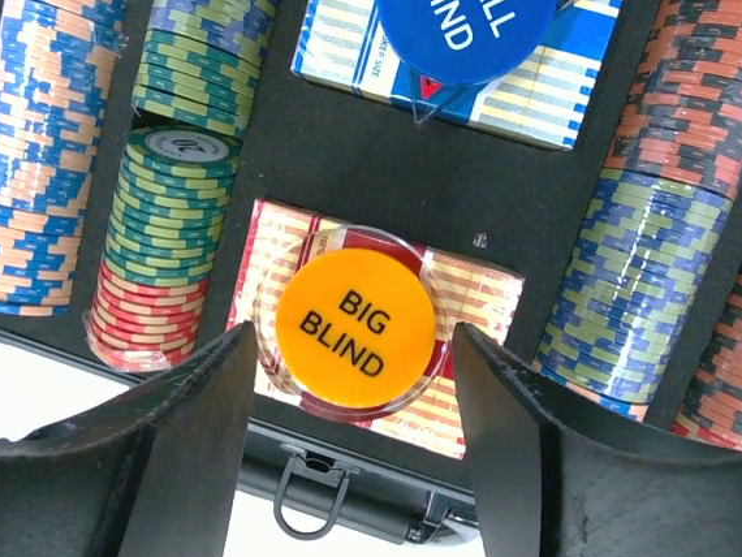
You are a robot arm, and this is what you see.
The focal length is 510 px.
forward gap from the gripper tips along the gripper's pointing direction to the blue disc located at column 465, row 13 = 6.1 cm
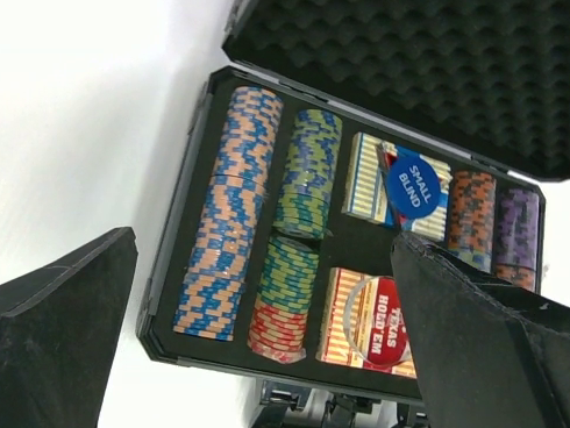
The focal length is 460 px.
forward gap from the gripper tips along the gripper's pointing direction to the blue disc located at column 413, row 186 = 14.1 cm
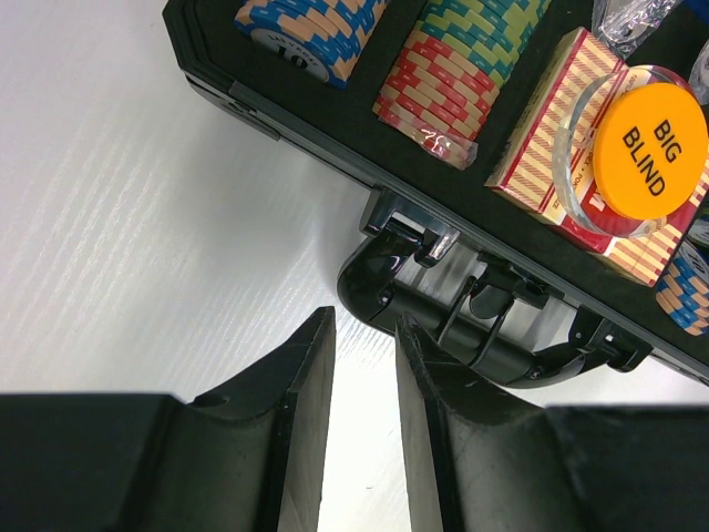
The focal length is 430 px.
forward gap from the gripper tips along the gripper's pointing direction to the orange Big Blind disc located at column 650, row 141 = 5.4 cm
